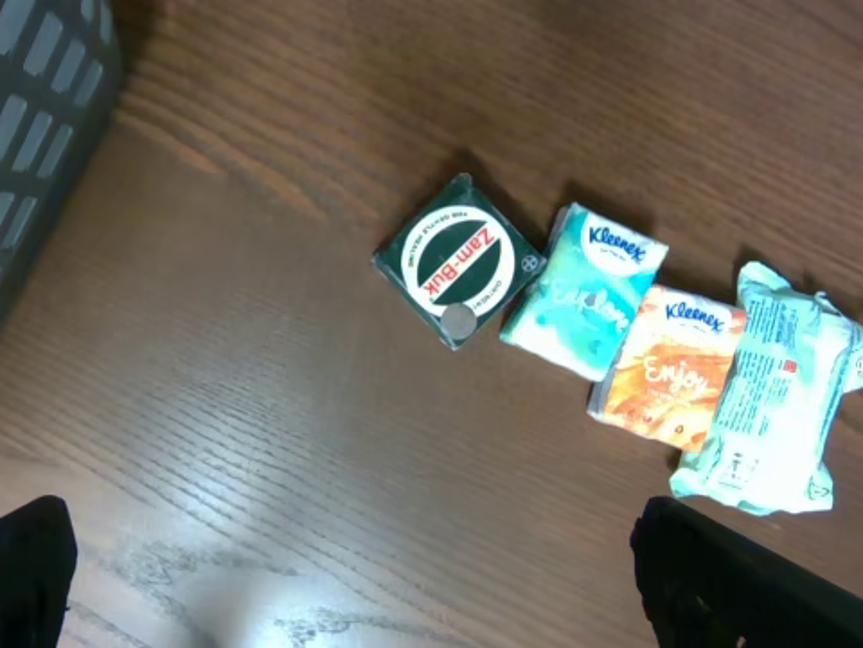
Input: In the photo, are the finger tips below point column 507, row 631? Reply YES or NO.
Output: NO
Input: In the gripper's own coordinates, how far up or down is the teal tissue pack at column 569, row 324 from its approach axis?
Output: 5.1 centimeters down
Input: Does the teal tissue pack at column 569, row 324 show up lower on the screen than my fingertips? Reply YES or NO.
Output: NO
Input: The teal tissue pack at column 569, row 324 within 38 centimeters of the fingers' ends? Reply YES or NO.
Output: YES
